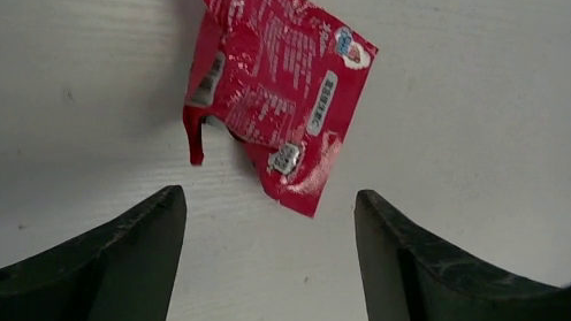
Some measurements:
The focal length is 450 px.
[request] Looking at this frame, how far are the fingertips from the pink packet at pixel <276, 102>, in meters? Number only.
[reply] 0.044
